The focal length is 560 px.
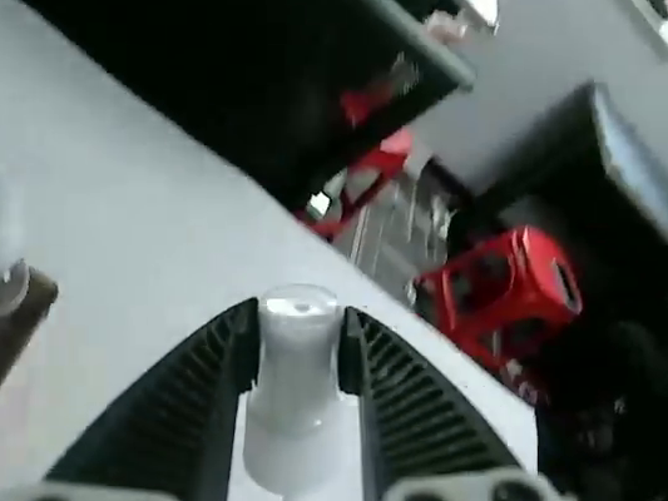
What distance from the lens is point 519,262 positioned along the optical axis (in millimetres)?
1672

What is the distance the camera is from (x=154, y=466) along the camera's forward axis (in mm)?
86

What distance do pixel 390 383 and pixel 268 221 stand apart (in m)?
0.463

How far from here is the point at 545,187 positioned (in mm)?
2078

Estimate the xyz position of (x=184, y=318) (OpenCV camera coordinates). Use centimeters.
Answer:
(-11.6, 5.3, 44.2)

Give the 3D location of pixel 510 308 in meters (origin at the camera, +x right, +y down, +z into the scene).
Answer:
(0.518, 0.171, 1.653)

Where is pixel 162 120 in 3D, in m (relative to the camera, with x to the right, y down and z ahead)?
(-0.164, -0.124, 0.542)

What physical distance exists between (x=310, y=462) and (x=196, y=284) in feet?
1.117

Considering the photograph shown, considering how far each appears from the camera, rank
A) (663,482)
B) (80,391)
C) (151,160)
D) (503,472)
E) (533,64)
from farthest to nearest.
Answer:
(533,64) > (663,482) > (151,160) > (80,391) > (503,472)

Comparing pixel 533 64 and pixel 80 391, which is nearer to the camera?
pixel 80 391

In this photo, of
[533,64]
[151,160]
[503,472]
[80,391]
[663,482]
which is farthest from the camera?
[533,64]

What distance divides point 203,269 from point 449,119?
1845mm

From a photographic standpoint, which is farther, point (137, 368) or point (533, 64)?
point (533, 64)

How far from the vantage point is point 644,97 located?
193.9cm

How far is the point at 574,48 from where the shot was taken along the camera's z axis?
189.9 cm

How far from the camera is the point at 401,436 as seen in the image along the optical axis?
0.310 feet

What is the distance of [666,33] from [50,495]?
7.304 ft

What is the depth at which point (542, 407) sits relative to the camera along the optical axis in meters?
1.747

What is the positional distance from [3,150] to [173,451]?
0.412 metres

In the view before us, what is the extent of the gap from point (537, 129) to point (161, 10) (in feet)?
5.906

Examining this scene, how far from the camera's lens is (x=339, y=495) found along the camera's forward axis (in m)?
0.440

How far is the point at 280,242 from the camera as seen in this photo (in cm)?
55.5

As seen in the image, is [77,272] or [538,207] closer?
[77,272]
